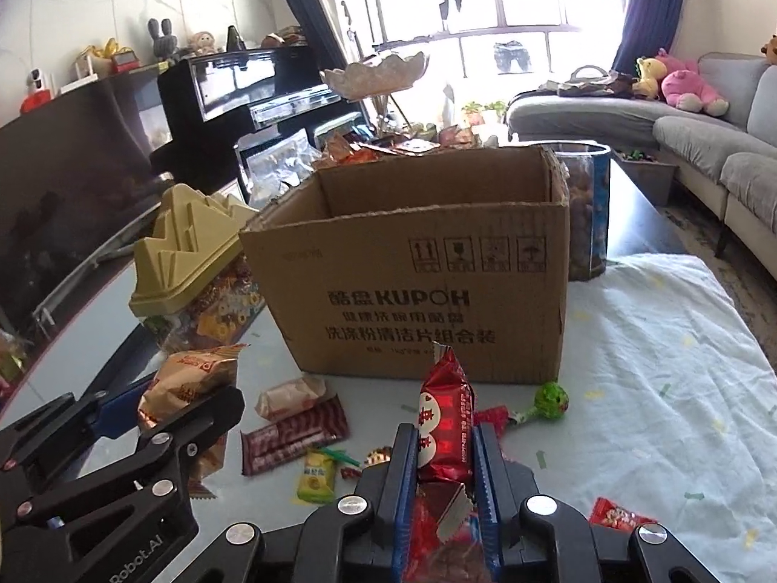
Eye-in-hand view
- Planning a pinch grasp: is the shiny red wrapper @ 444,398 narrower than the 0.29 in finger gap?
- Nope.
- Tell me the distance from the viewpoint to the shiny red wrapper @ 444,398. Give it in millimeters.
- 128 mm.
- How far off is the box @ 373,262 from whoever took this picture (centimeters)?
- 23.3 cm.
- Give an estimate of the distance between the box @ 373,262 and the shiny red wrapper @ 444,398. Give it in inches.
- 5.2 in.
